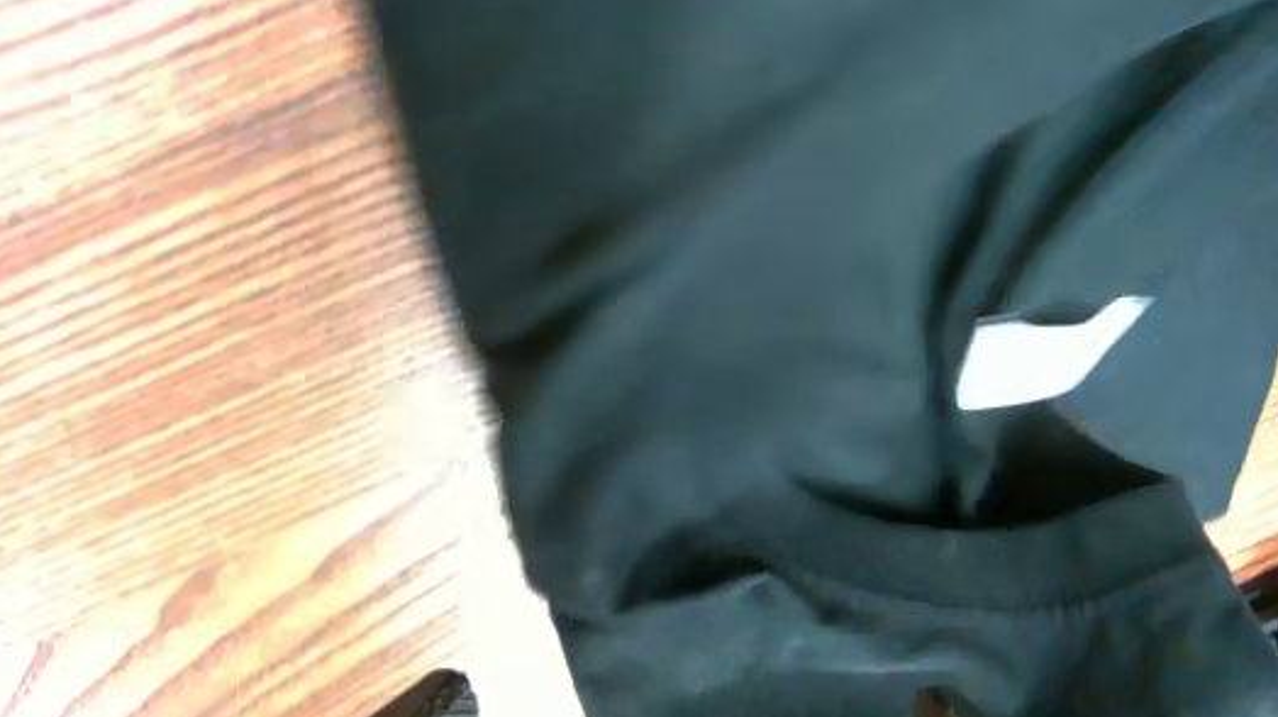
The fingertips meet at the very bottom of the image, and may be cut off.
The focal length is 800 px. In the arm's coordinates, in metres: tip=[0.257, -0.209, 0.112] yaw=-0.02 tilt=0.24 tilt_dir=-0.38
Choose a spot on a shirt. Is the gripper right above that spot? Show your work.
Shirt: pixel (893, 432)
Spot straight below the gripper: (591, 337)
Gap right in the picture ≈ 0.082 m
Gap up in the picture ≈ -0.036 m
Picture right, in the arm's axes = (cos(yaw), sin(yaw)) = (cos(-0.02), sin(-0.02)) = (1.000, -0.020)
Picture up, in the arm's axes = (-sin(yaw), cos(yaw)) = (0.020, 1.000)
Move = gap right × picture right + gap up × picture up = 0.082 × (1.000, -0.020) + (-0.036) × (0.020, 1.000) = (0.081, -0.038) m
New position = tip + move = (0.257, -0.209) + (0.081, -0.038) = (0.338, -0.247) m
Distance to move = √(0.081² + (-0.038)²) = 0.089 m
Lined up (within 0.02 m)? 0.089 ≥ 0.02, so no
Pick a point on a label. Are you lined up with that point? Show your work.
Label: pixel (1042, 354)
Spot straight below the gripper: (591, 337)
Gap right in the picture ≈ 0.123 m
Gap up in the picture ≈ -0.016 m
Picture right, in the arm's axes = (cos(yaw), sin(yaw)) = (cos(-0.02), sin(-0.02)) = (1.000, -0.020)
Picture up, in the arm's axes = (-sin(yaw), cos(yaw)) = (0.020, 1.000)
Move = gap right × picture right + gap up × picture up = 0.123 × (1.000, -0.020) + (-0.016) × (0.020, 1.000) = (0.123, -0.018) m
New position = tip + move = (0.257, -0.209) + (0.123, -0.018) = (0.380, -0.227) m
Distance to move = √(0.123² + (-0.018)²) = 0.124 m
Lined up (within 0.02 m)? 0.124 ≥ 0.02, so no
